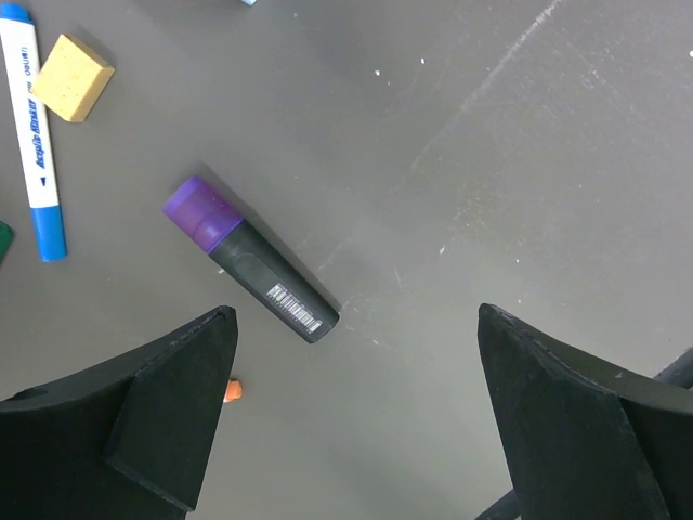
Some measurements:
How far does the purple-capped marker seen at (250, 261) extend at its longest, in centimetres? 10.6 cm
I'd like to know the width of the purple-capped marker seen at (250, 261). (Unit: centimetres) 2.6 cm
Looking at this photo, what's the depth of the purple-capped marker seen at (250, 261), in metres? 0.213 m
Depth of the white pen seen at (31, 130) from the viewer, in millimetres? 206 mm
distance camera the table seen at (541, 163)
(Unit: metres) 0.206 m
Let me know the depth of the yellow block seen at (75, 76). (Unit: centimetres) 19.4 cm
